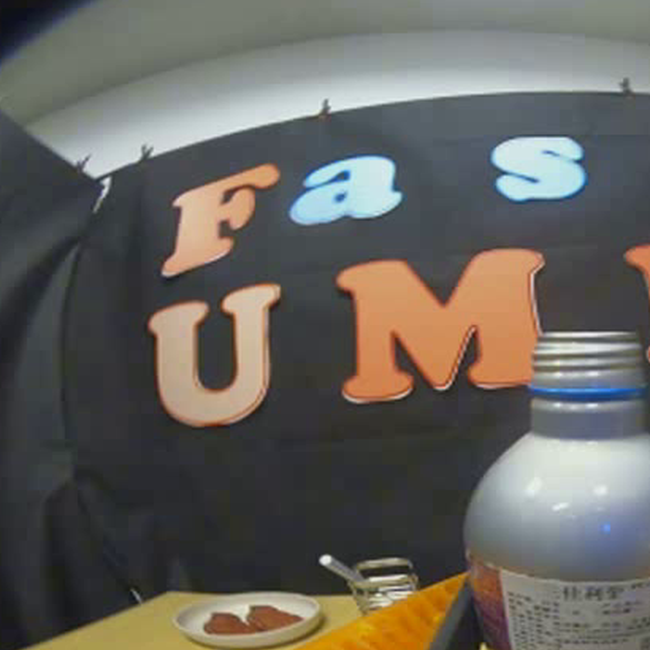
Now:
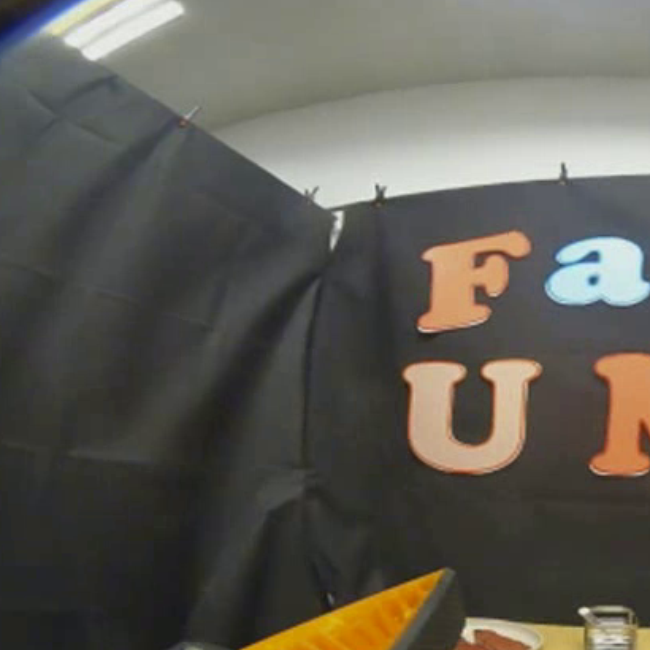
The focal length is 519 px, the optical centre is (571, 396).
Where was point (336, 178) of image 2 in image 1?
[110, 148]
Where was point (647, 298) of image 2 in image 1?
[396, 207]
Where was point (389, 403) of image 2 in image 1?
[140, 360]
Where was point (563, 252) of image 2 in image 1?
[312, 177]
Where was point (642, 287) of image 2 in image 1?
[392, 197]
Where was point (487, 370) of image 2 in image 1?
[227, 302]
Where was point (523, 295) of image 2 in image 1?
[267, 222]
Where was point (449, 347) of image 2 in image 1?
[192, 288]
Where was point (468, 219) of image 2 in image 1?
[225, 163]
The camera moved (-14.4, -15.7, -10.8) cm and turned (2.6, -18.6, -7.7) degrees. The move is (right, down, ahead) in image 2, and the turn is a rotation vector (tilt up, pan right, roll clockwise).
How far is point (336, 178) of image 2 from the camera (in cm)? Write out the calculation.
Match in image 1: (110, 148)
Lens distortion: too large to triangulate
Estimated depth: about 163.3 cm
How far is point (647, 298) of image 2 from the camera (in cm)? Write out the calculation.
Match in image 1: (396, 207)
Lens distortion: too large to triangulate
Estimated depth: about 111.4 cm
